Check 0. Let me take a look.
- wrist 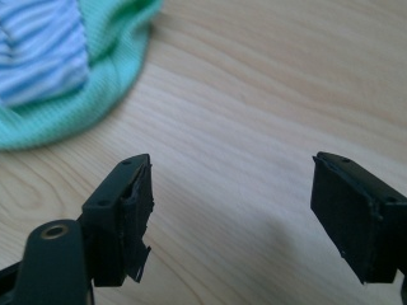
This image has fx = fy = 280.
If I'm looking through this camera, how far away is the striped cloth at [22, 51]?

15.2 cm.

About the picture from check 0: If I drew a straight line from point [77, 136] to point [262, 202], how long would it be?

10.2 cm.

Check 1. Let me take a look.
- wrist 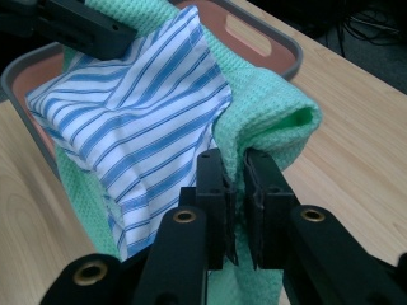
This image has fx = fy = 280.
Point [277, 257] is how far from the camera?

7.6 cm.

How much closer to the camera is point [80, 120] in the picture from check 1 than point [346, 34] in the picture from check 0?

6.1 cm.

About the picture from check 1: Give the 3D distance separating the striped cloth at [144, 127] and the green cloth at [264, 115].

5.2 cm.

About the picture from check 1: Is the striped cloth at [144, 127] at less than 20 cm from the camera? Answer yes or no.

Yes.

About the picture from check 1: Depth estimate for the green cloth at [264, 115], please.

9.6 cm.

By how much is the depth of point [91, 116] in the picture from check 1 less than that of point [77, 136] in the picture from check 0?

2.6 cm.

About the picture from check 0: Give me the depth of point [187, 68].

16.9 cm.

